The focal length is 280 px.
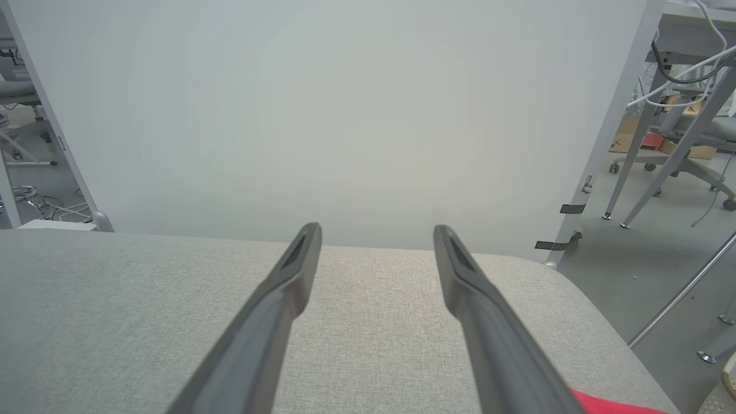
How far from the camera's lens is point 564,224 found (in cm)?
59.0

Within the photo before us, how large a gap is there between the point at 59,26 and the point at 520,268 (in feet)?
3.274

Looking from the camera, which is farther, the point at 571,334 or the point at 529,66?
the point at 529,66

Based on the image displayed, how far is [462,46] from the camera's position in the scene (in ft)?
1.530

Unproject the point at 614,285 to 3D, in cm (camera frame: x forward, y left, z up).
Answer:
(106.5, -95.6, -31.1)

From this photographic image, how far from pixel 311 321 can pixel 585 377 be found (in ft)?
0.956

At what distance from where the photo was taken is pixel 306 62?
1.681 ft

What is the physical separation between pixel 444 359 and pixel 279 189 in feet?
1.638

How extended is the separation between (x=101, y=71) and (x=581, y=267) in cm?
166.4

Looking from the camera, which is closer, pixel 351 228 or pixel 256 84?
pixel 256 84

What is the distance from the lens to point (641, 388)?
27.3cm

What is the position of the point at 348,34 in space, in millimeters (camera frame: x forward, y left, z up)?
(481, 33, 295)

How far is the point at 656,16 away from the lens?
0.405 meters

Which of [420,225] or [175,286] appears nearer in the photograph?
[175,286]

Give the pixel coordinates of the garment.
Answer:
[610,404]

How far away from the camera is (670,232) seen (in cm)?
139.1

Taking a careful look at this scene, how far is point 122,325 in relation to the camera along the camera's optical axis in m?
0.298

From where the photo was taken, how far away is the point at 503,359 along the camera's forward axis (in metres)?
0.061
